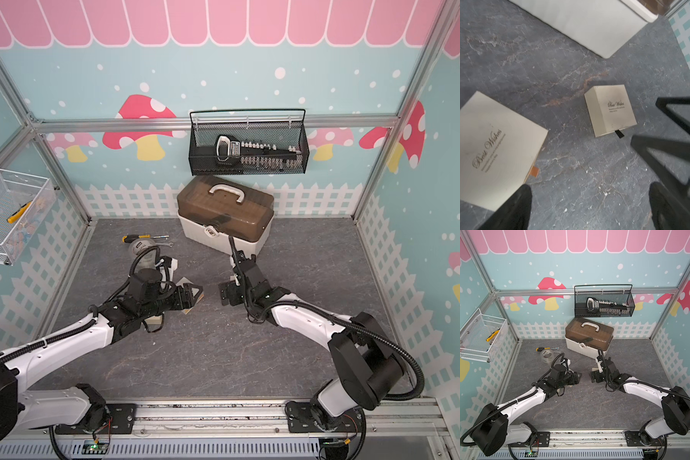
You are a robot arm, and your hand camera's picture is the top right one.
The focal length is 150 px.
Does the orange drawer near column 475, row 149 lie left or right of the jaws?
I'd say left.
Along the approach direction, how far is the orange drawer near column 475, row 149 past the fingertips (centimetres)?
I'd say 5.8 cm.
